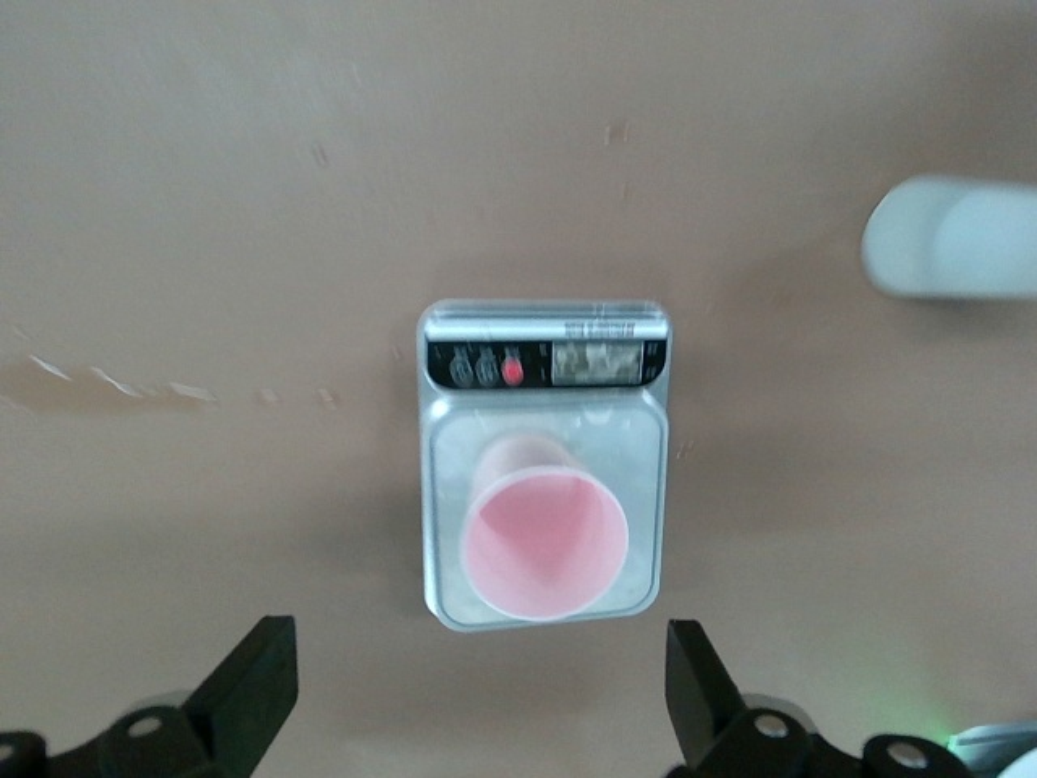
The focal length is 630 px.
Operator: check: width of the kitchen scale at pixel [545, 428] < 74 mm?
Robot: No.
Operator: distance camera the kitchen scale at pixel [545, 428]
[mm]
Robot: 360 mm.
